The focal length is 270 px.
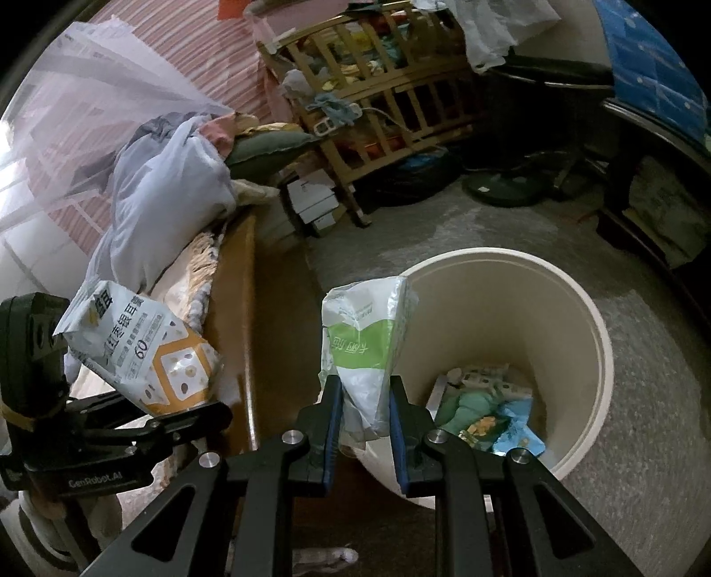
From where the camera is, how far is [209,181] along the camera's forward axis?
357 mm

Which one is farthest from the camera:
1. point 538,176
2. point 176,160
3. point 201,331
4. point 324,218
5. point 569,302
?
point 324,218

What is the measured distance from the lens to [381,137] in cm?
83.9

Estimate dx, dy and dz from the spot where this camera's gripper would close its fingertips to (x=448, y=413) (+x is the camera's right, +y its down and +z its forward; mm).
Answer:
(132, 109, 240)

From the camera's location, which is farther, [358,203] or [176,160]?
[358,203]

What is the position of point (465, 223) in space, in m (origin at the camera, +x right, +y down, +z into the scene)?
(0.367, -0.308, 0.848)

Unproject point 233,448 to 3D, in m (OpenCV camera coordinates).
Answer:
(-0.089, 0.096, 0.166)

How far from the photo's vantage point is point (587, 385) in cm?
18.2

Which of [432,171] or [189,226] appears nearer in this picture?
[189,226]

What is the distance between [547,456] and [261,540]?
0.974ft

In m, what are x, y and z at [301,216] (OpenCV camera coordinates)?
(-0.227, -0.397, 1.051)

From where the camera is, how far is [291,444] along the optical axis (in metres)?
0.07

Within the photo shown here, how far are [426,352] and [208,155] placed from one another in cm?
47.0

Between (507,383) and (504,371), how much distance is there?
0.04 metres

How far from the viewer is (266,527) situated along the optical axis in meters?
0.04

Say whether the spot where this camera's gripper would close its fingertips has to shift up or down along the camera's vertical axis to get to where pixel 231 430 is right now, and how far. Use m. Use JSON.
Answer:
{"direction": "down", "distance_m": 0.051}

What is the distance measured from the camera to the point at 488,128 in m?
0.83

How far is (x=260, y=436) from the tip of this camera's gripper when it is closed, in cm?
9.3

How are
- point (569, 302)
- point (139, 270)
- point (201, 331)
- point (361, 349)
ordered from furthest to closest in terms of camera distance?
1. point (139, 270)
2. point (201, 331)
3. point (569, 302)
4. point (361, 349)

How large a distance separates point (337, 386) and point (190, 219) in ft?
1.40

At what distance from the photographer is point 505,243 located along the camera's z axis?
0.73 metres

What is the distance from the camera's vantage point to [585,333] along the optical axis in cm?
19.3

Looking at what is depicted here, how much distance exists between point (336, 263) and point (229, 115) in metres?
0.67

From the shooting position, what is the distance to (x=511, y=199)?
0.78 meters

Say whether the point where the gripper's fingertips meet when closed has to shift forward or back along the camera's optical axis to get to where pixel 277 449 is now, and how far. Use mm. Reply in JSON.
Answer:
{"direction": "back", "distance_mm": 58}

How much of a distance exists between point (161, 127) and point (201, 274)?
46.0cm
